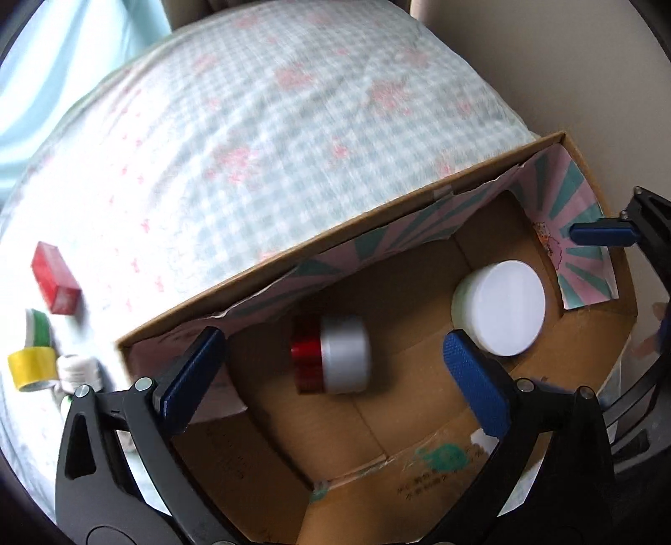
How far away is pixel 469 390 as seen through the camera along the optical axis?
0.080m

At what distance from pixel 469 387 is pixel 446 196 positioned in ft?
0.278

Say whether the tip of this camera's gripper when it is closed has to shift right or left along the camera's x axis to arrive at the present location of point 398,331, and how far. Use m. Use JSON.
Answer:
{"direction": "right", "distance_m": 0.048}

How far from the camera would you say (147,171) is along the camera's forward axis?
214 millimetres

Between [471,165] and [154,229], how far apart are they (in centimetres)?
31.1

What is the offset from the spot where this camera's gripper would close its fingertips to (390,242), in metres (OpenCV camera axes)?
(0.032, -0.044, 0.013)

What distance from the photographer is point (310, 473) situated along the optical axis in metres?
0.158

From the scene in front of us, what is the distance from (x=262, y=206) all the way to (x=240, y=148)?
6.8 centimetres

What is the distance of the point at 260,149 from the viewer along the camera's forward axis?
0.711ft

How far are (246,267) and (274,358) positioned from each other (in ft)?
0.241

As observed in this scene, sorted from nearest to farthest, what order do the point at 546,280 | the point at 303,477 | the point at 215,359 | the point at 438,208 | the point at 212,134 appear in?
1. the point at 215,359
2. the point at 438,208
3. the point at 303,477
4. the point at 546,280
5. the point at 212,134

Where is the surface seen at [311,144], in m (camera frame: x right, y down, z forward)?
(-0.021, -0.103, 0.218)

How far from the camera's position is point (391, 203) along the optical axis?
99 millimetres

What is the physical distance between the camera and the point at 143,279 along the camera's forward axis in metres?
0.193

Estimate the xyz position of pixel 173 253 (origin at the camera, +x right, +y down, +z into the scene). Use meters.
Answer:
(-0.143, -0.005, 0.198)

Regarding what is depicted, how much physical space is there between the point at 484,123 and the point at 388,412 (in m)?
0.306

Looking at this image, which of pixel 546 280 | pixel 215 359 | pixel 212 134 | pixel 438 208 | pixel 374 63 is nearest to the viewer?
pixel 215 359

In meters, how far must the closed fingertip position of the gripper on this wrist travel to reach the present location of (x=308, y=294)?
0.053

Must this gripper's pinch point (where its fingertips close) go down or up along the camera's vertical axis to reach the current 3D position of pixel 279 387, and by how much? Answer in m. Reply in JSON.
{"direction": "down", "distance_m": 0.062}

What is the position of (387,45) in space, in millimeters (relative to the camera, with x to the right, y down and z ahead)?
(70, -286, 255)

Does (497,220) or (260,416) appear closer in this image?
(260,416)

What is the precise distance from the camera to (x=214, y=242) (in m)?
0.200

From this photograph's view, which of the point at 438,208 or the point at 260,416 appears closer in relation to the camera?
the point at 438,208

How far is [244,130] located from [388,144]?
0.458ft

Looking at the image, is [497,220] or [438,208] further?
[497,220]

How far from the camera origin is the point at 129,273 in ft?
0.636

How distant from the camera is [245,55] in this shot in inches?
9.84
